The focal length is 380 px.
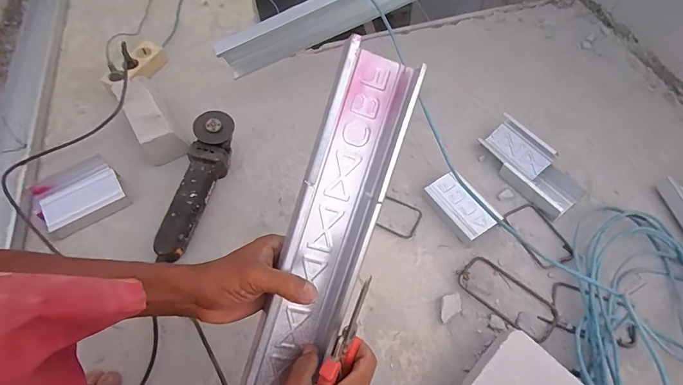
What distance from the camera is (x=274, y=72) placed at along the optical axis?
0.91 m

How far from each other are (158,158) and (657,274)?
36.28 inches

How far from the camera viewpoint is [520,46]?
93.6 cm

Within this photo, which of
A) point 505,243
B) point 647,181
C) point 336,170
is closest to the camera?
point 336,170

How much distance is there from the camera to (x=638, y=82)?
2.827ft

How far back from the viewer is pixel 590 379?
51.7 cm

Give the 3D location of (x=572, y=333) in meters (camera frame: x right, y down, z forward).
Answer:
(0.348, 0.211, 0.569)

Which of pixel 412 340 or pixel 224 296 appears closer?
pixel 224 296

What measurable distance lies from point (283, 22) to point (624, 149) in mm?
727

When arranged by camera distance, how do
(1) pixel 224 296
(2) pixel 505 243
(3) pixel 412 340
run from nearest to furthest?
(1) pixel 224 296
(3) pixel 412 340
(2) pixel 505 243

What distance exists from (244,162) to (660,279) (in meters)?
0.77

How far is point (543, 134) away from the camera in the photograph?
0.79 meters

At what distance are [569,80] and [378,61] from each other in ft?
2.37

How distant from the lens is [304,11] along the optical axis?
0.70 m

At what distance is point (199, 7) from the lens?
1063 millimetres

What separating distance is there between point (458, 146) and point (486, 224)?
0.648 feet

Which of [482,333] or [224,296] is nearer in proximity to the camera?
[224,296]

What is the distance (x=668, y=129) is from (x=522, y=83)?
0.998ft

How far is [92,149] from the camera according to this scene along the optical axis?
0.76 metres

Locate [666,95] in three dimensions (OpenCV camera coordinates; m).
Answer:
(0.720, -0.214, 0.837)

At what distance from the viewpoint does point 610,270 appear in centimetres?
61.1

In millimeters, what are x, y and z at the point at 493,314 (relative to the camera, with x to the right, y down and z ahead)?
(239, 191, 594)
